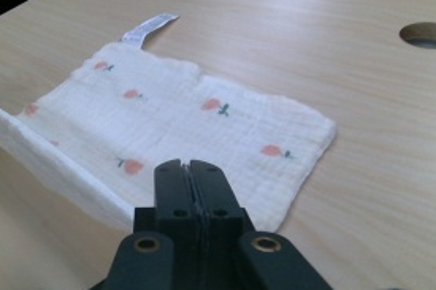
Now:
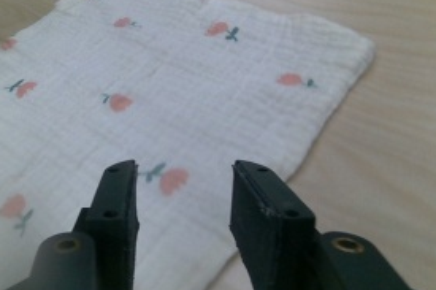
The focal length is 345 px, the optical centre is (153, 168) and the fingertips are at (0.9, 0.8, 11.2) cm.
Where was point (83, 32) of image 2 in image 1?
[96, 101]
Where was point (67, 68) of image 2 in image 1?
[84, 134]
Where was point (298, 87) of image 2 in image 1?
[278, 157]
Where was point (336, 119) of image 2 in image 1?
[309, 185]
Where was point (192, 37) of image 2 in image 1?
[190, 110]
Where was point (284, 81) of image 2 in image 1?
[267, 152]
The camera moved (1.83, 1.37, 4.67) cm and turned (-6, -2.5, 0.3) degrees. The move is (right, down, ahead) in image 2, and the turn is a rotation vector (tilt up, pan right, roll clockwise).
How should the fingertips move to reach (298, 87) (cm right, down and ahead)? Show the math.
Match in image 1: (278, 157)
Lens distortion: small
With the camera's turn undone = (278, 157) rotated by (6, 2.5, -0.3) degrees = (296, 119)
Parallax in y = 119 − 87 = 32 px
Pixels from centre = 119 − 168 = -49 px
Depth = (focal length × move down − pixels from centre × move ahead) / parallax = (345 × 1.37 − (-49) × 4.67) / 32 = (472.65 − (-228.83)) / 32 = 701.48 / 32 = 21.9 cm
Right of the camera = (x − centre x) × depth / focal length = (298 − 153) × 21.9 / 345 = 9.2 cm
Down from the camera = (y − centre y) × depth / focal length = (87 − 168) × 21.9 / 345 = -5.1 cm
Offset = (right, down, depth) − fingertips = (9.2, -5.1, 21.9) − (0.9, 0.8, 11.2) = (8.3, -5.9, 10.7) cm
Is that point where the fingertips would close? no
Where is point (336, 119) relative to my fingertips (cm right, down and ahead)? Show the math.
Match in image 1: (309, 185)
Lens distortion: small
With the camera's turn undone = (309, 185) rotated by (6, 2.5, -0.3) degrees = (328, 148)
Parallax in y = 148 − 119 = 29 px
Pixels from centre = 148 − 168 = -20 px
Depth = (focal length × move down − pixels from centre × move ahead) / parallax = (345 × 1.37 − (-20) × 4.67) / 29 = (472.65 − (-93.4)) / 29 = 566.05 / 29 = 19.5 cm
Right of the camera = (x − centre x) × depth / focal length = (336 − 153) × 19.5 / 345 = 10.3 cm
Down from the camera = (y − centre y) × depth / focal length = (119 − 168) × 19.5 / 345 = -2.8 cm
Offset = (right, down, depth) − fingertips = (10.3, -2.8, 19.5) − (0.9, 0.8, 11.2) = (9.4, -3.6, 8.3) cm
Is that point where the fingertips would close? no
